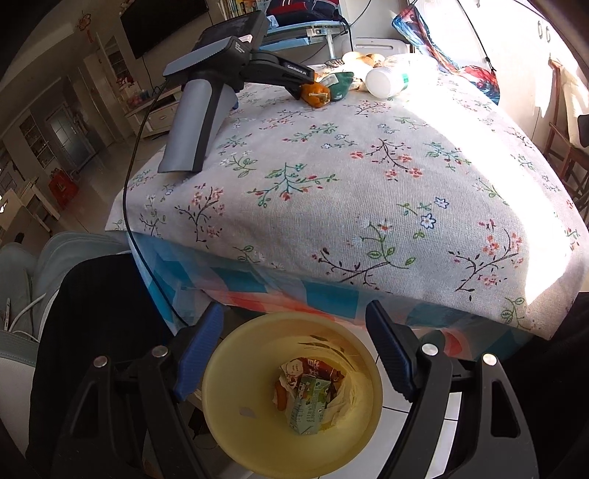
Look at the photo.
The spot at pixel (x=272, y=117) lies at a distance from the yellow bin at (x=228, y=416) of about 15 inches.
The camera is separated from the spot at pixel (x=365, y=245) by 5 inches.
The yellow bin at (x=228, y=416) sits 9 inches from the camera.
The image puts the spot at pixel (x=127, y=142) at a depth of 92 inches.
